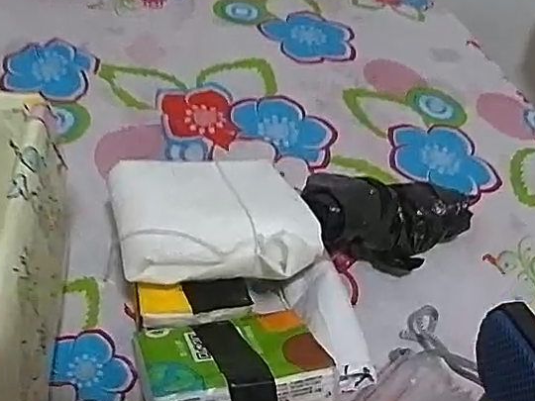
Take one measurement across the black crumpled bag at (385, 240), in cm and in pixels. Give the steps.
Real size ~ 4.7 cm
Edge pixels: (383, 271), (391, 184)
Size in pixels = sqrt((391 - 383)**2 + (271 - 184)**2) = 87 px
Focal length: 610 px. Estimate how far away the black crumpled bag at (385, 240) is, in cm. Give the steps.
Depth = focal length * real size / size in pixels = 610 * 4.7 / 87 = 33.0 cm
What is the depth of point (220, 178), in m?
0.29
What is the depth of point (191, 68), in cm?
45.9
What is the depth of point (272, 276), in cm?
26.2
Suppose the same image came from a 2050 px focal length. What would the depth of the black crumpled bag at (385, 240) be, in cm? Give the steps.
Depth = focal length * real size / size in pixels = 2050 * 4.7 / 87 = 110.7 cm
